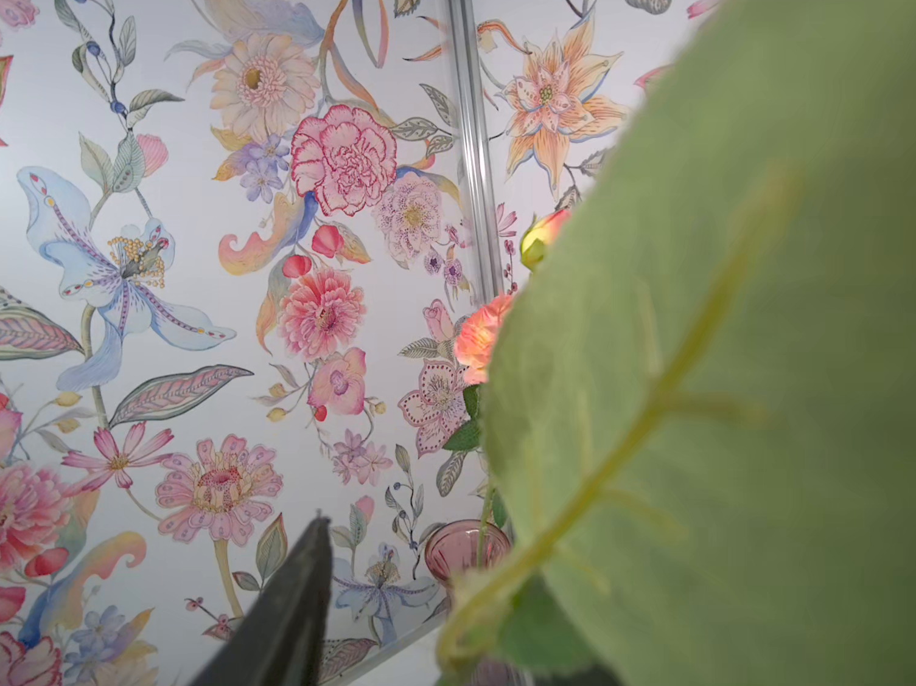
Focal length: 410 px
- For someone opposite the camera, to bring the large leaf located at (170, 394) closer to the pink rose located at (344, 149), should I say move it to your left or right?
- left
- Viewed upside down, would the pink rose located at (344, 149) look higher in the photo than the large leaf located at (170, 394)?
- no
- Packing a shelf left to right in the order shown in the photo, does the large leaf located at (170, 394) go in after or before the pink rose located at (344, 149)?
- before
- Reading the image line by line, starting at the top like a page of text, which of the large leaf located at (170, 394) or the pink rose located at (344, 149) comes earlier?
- the pink rose
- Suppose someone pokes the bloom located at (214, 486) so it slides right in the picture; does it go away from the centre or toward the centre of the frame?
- toward the centre
